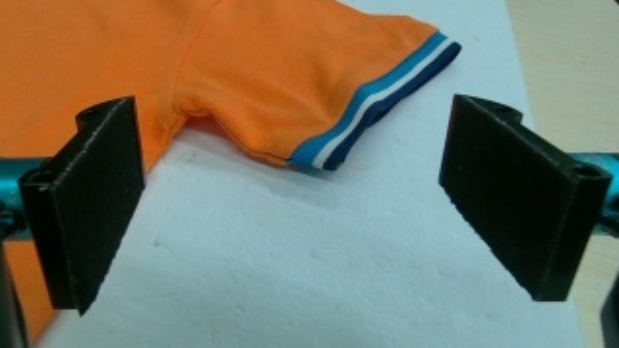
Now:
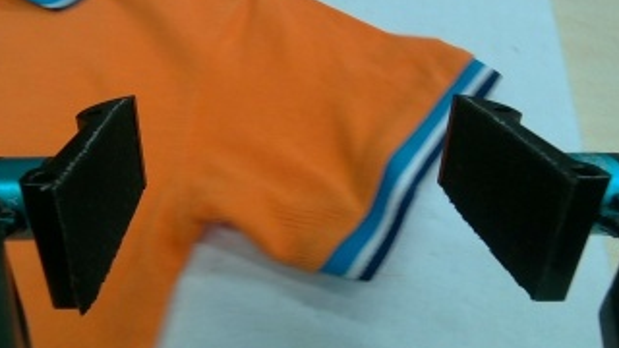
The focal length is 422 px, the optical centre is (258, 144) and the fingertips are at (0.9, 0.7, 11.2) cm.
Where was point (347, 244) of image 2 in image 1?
[315, 140]
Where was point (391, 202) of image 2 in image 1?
[357, 114]
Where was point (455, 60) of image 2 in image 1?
[422, 32]
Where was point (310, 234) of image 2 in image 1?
[282, 133]
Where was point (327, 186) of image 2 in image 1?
[302, 105]
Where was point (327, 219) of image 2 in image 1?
[299, 125]
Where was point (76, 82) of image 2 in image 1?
[80, 20]
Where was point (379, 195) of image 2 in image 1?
[347, 111]
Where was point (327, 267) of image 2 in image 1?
[296, 155]
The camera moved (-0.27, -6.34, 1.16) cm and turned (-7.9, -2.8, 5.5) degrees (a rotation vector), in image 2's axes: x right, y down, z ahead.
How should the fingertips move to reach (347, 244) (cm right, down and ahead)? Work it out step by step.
Same point in image 1: (315, 140)
Lens distortion: small
Corrected for the turn = (315, 140) rotated by (7.9, 2.8, -5.5) degrees = (333, 75)
Parallax in y = 75 - 244 = -169 px
Pixels from centre = 75 - 144 = -69 px
Depth = (focal length · move down - pixels from centre · move ahead) / parallax = (422 · (-6.34) - (-69) · 1.16) / (-169) = (-2675.48 - (-80.04)) / (-169) = -2595.44 / (-169) = 15.4 cm
Right of the camera = (x - centre x) · depth / focal length = (347 - 258) · 15.4 / 422 = 3.2 cm
Down from the camera = (y - centre y) · depth / focal length = (244 - 144) · 15.4 / 422 = 3.6 cm
From the fingertips = (right, down, depth) - fingertips = (3.2, 3.6, 15.4) - (0.9, 0.7, 11.2) = (2.3, 2.9, 4.2) cm
Is that point where the fingertips would close? no
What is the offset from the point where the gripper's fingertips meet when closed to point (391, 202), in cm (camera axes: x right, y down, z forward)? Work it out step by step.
Same point in image 1: (357, 114)
Lens distortion: small
Corrected for the turn = (357, 114) rotated by (7.9, 2.8, -5.5) degrees = (375, 43)
Parallax in y = 43 - 202 = -159 px
Pixels from centre = 43 - 144 = -101 px
Depth = (focal length · move down - pixels from centre · move ahead) / parallax = (422 · (-6.34) - (-101) · 1.16) / (-159) = (-2675.48 - (-117.16)) / (-159) = -2558.32 / (-159) = 16.1 cm
Right of the camera = (x - centre x) · depth / focal length = (391 - 258) · 16.1 / 422 = 5.1 cm
Down from the camera = (y - centre y) · depth / focal length = (202 - 144) · 16.1 / 422 = 2.2 cm
From the fingertips = (right, down, depth) - fingertips = (5.1, 2.2, 16.1) - (0.9, 0.7, 11.2) = (4.2, 1.5, 4.9) cm
Is that point where the fingertips would close? no
